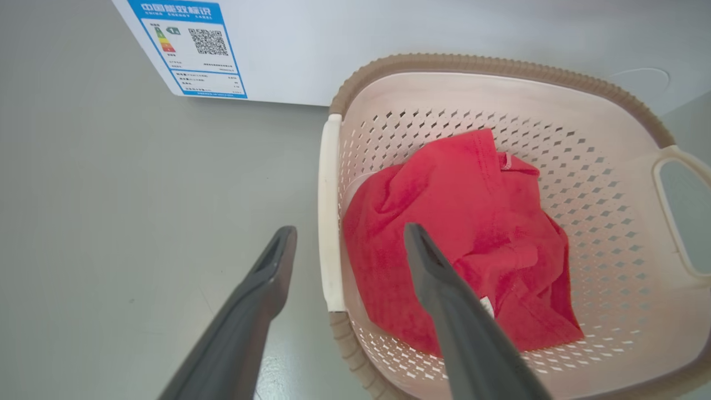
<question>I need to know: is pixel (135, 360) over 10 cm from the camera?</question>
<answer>yes</answer>
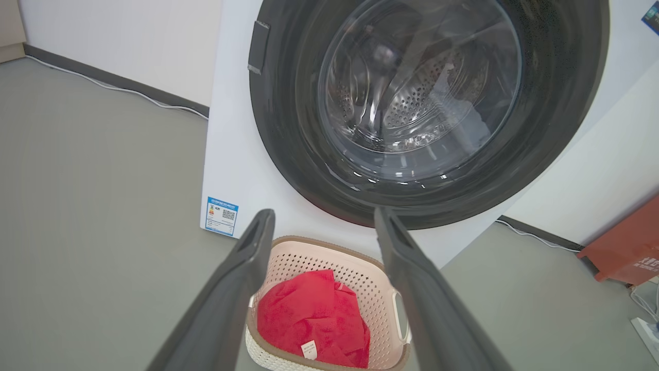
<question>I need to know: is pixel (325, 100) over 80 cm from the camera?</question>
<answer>no</answer>
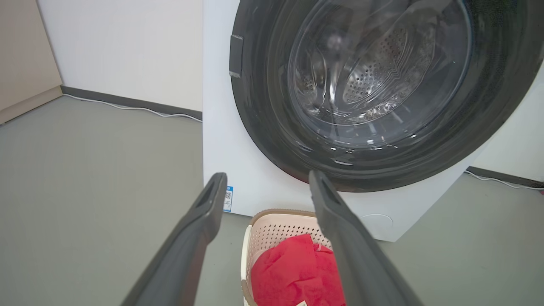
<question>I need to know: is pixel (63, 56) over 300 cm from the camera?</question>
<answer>no</answer>
